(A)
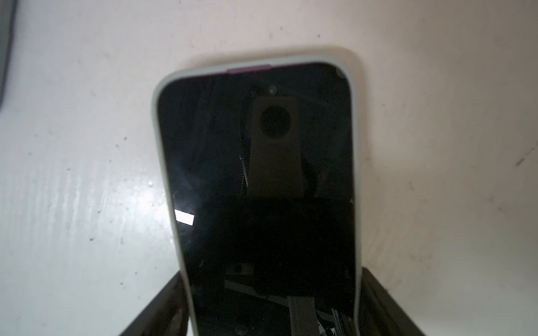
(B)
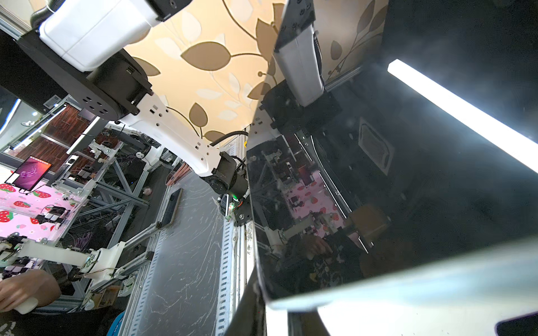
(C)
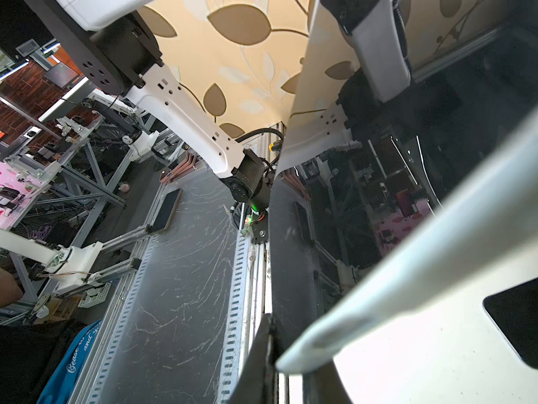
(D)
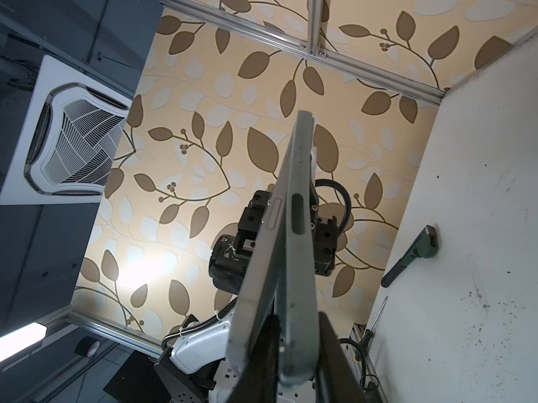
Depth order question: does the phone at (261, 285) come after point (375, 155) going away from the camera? no
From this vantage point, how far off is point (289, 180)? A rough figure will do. approximately 106 millimeters
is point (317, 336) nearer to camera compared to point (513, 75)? yes
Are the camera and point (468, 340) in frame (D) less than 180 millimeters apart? no
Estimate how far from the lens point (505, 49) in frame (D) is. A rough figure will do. approximately 410 millimeters
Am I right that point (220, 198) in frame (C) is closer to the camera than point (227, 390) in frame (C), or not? no
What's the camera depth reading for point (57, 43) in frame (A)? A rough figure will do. approximately 81 millimeters
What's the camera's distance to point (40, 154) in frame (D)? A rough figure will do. approximately 1731 millimeters
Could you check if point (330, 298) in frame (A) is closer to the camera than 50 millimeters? no
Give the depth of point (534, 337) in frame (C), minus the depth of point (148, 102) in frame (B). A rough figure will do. -120 millimeters
